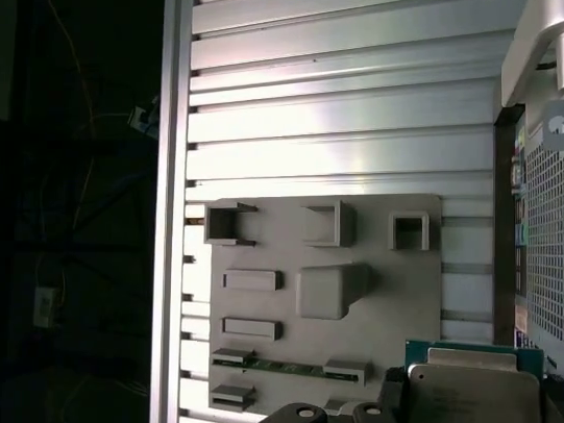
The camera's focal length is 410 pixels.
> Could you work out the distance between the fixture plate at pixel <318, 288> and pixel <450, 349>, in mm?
82
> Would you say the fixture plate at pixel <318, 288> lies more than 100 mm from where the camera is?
Yes
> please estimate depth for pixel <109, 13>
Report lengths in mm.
1551
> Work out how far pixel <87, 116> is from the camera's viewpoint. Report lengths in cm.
154.1
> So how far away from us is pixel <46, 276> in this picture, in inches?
60.8
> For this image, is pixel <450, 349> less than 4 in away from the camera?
No
